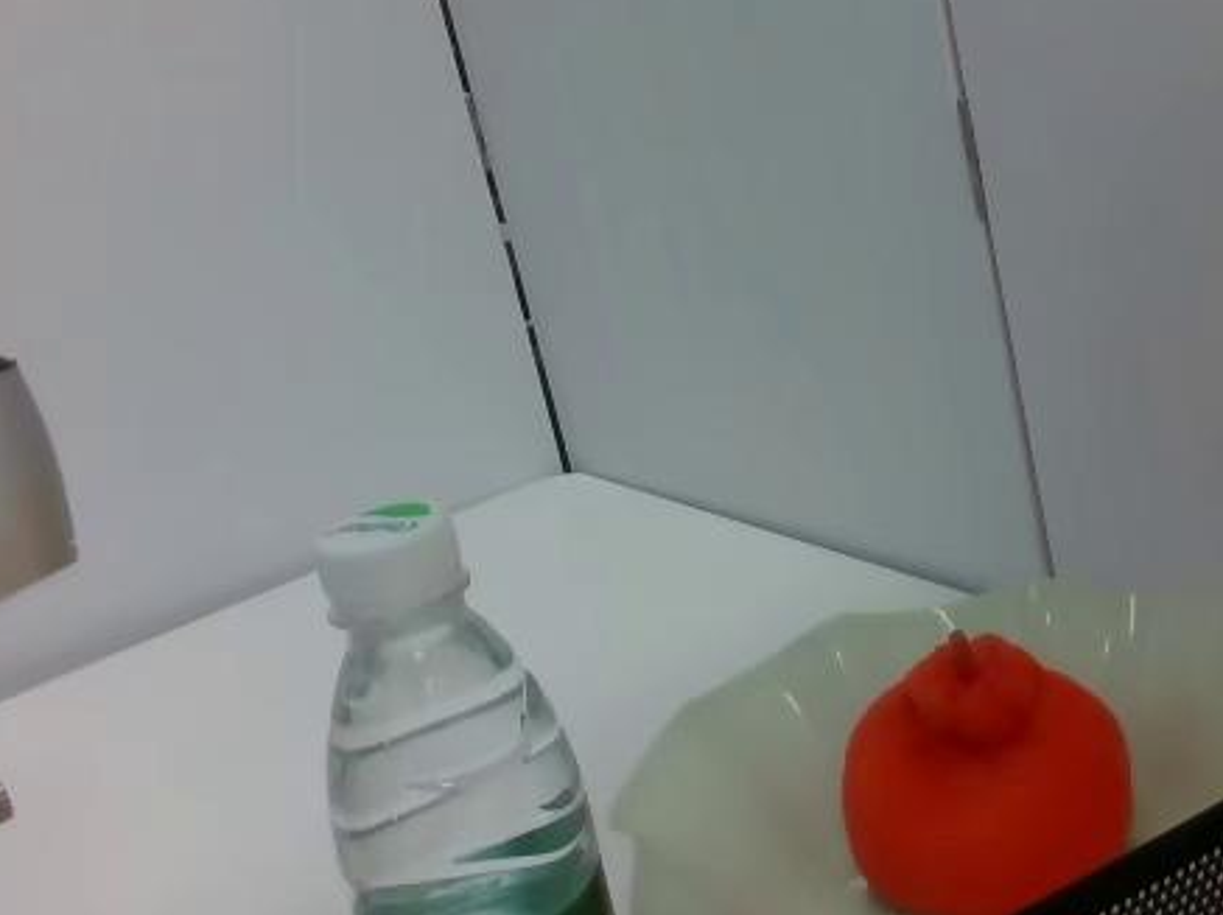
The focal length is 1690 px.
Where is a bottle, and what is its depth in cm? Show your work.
Location: (468, 857)
Opposite edges: (330, 802), (567, 744)
Span in the image = √((567 − 330)² + (802 − 744)²) = 244 px
True span ≈ 5.7 cm
Distance from the camera = focal length × true span / span in the image = 1690 × 5.7 / 244 = 39.5 cm
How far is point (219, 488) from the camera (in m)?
0.92
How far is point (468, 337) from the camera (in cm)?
98.4
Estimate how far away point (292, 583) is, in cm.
92.5
